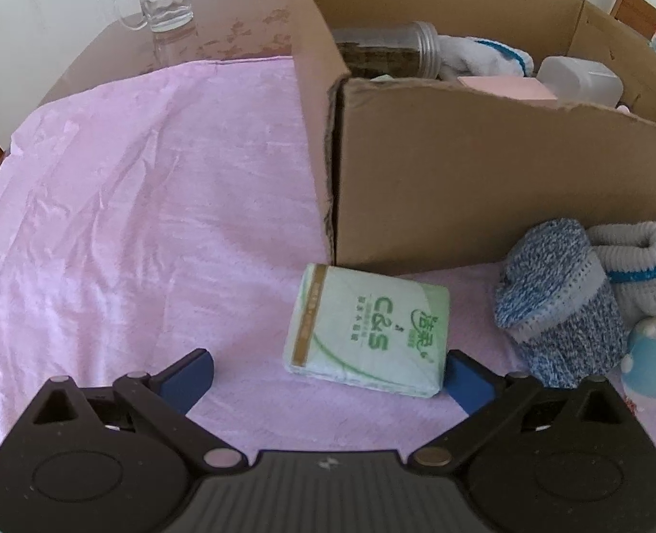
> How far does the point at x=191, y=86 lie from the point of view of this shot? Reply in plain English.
Somewhere near 26.0 cm.
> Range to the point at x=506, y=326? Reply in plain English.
Its depth is about 13.7 cm.
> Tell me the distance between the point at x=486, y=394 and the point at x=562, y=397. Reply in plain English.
That's roughly 2.6 cm.
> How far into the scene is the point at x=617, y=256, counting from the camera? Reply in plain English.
About 12.4 cm.
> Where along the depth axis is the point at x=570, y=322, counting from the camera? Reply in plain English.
Around 12.0 cm.
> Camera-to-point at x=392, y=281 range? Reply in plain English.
Estimated at 14.1 cm.
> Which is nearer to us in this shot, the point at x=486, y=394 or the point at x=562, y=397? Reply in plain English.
The point at x=562, y=397 is closer to the camera.
